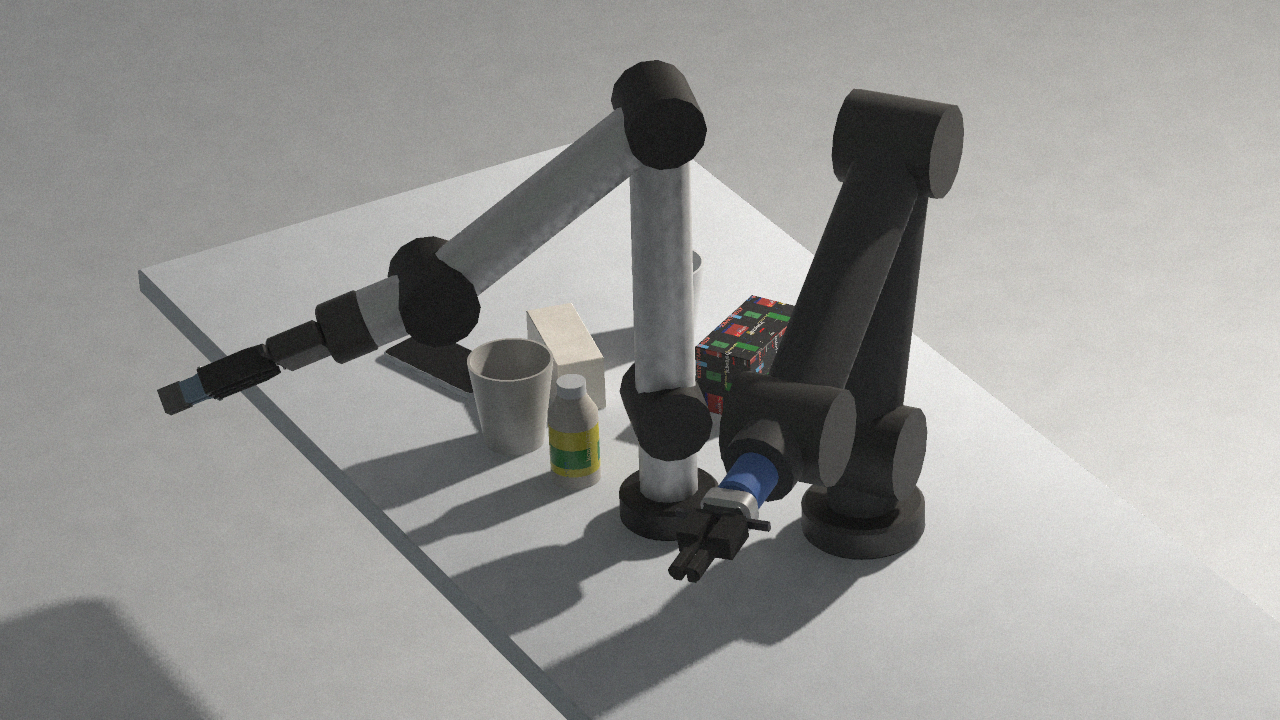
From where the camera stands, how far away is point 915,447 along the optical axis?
489.1 cm

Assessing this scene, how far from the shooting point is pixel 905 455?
15.968 feet

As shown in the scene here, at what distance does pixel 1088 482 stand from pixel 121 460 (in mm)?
1798

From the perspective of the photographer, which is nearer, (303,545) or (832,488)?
(832,488)

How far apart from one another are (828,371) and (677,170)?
0.834 ft

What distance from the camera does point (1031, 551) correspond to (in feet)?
16.074

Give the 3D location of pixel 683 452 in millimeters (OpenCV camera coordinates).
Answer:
(44, 93, 4897)

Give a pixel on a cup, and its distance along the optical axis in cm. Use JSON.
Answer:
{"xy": [512, 393], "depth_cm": 504.5}

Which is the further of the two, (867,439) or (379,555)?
(379,555)

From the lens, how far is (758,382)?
183.72 inches

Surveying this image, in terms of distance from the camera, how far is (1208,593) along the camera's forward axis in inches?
189.81

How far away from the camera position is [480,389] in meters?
5.058

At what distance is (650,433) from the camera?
487.8cm

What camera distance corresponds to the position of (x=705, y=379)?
202.31 inches

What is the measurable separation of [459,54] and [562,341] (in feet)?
7.432

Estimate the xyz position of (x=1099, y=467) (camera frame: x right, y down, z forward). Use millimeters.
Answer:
(591, 138, 6295)

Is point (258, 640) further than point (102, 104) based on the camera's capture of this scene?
No

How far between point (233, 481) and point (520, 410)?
135.0 centimetres
